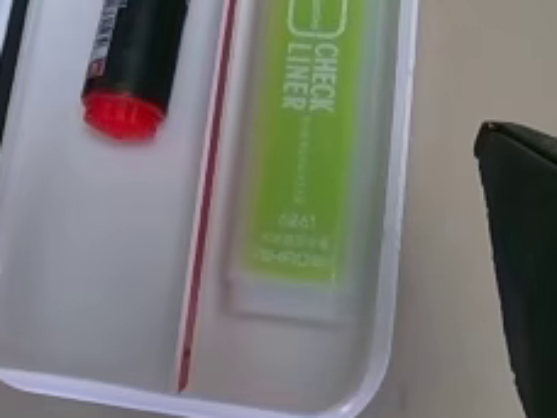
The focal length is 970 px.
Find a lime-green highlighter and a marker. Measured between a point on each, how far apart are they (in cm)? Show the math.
Lime-green highlighter: pixel (306, 218), depth ≈ 18.8 cm
Marker: pixel (133, 59), depth ≈ 20.1 cm
Gap in the image plane ≈ 4.6 cm
Depth gap = 20.1 - 18.8 = 1.3 cm
Total distance = √(gap in the image plane² + depth gap²) = √(4.6² + 1.3²) = 4.8 cm
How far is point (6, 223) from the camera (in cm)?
20.5
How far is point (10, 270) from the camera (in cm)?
20.2
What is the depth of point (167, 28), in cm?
20.6
